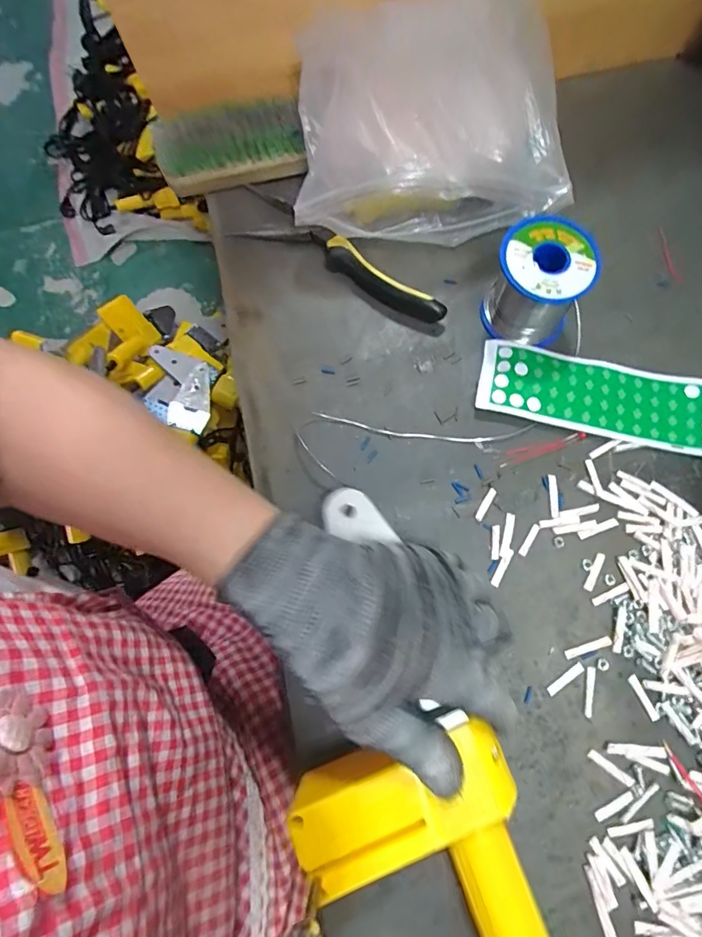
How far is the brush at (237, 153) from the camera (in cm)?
37.5
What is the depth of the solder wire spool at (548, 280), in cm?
33.4
